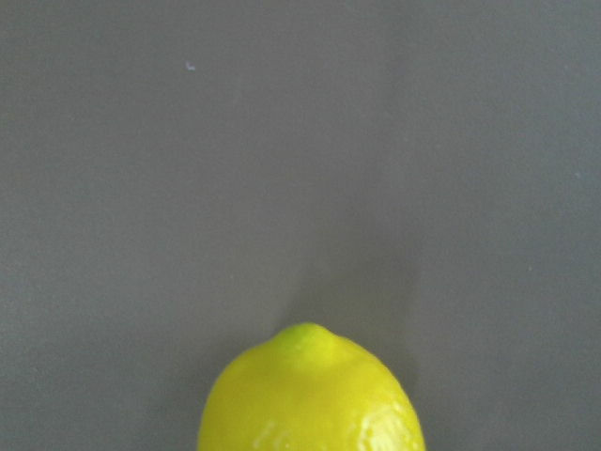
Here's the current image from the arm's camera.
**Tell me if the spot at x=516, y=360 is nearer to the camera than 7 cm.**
nope

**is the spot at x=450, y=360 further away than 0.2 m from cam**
nope

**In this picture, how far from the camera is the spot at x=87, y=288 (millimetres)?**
150 mm

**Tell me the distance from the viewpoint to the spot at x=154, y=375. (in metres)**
0.157 m

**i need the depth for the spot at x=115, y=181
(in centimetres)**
14.1 cm

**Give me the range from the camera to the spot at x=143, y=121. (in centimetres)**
13.7 cm

